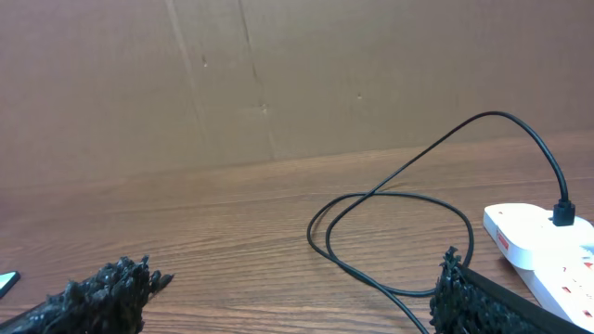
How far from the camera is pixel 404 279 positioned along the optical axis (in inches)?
12.50

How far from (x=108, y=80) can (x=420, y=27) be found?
64.0 cm

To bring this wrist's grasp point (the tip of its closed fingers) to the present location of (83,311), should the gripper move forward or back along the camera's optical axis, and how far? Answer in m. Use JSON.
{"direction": "back", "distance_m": 0.028}

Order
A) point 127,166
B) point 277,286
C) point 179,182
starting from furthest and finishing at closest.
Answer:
1. point 127,166
2. point 179,182
3. point 277,286

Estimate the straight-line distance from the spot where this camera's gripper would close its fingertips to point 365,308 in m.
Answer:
0.24

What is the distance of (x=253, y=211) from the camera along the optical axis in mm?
493

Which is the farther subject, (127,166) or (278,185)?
(127,166)

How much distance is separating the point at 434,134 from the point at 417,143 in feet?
0.12

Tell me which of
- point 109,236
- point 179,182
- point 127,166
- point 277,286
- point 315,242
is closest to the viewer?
point 277,286

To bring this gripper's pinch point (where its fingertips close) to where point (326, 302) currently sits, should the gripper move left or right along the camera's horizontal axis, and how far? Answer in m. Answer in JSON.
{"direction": "right", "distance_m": 0.033}

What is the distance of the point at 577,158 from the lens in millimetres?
465

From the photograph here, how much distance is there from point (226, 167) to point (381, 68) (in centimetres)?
38.7

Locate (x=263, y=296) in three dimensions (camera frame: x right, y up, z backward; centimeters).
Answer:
(-3.4, -14.4, -33.2)

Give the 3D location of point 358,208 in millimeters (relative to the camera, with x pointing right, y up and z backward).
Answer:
(96, -63, -449)

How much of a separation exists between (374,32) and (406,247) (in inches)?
14.92

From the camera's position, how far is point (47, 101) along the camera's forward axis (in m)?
0.69

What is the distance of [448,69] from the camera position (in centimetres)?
54.1

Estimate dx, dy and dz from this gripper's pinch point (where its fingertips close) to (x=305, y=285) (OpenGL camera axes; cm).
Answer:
(1.3, -9.8, -24.0)

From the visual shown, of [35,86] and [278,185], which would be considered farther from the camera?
[35,86]

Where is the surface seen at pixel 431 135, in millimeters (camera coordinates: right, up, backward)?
(271, 59, -595)

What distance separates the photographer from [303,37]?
0.56 metres

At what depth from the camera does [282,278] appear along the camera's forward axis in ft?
1.15

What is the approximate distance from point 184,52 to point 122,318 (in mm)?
608

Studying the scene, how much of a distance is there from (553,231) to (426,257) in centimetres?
11.9

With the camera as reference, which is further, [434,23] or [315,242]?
[434,23]

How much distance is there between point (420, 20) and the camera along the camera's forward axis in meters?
0.52

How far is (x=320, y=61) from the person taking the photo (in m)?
0.57
